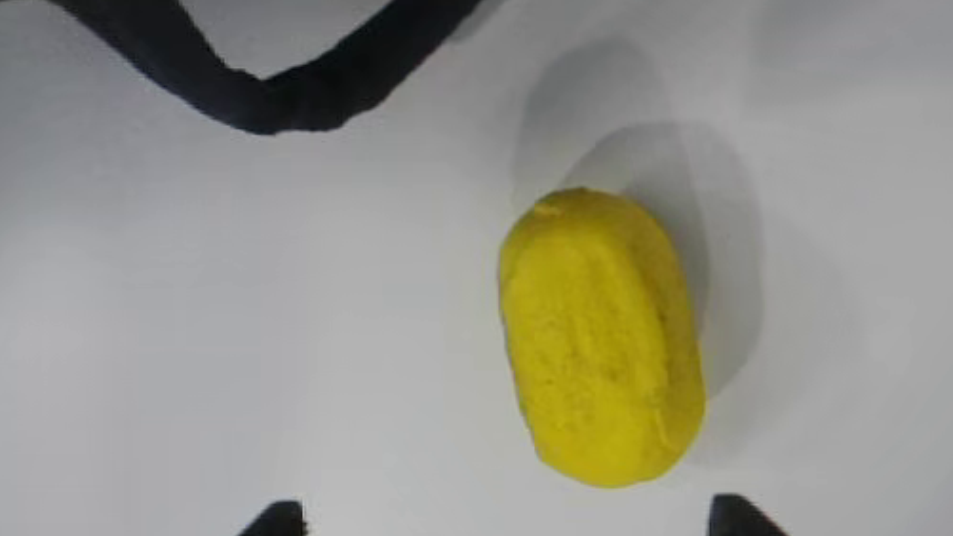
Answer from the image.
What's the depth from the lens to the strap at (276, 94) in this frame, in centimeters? About 18.3 centimeters from the camera.
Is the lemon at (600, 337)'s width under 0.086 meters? yes
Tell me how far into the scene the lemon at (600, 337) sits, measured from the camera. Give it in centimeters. The camera is 19.4 centimeters from the lemon at (600, 337).
